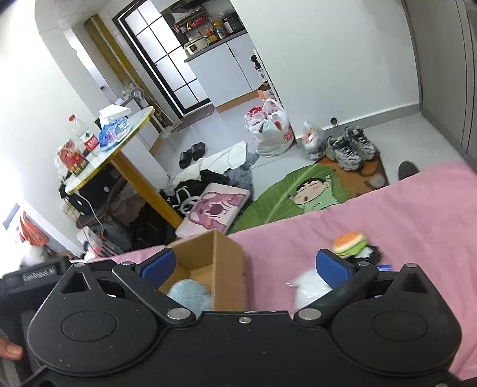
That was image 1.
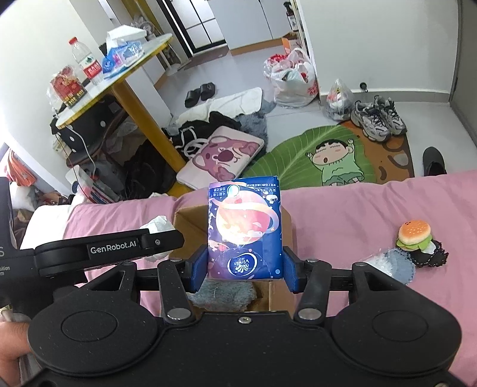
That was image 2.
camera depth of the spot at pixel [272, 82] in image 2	1.15 m
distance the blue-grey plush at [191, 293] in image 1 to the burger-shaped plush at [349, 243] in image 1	0.28 m
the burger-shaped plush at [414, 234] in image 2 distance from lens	0.24 m
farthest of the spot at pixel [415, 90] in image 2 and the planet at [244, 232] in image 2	the spot at pixel [415, 90] in image 2
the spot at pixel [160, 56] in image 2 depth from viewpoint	2.23 m
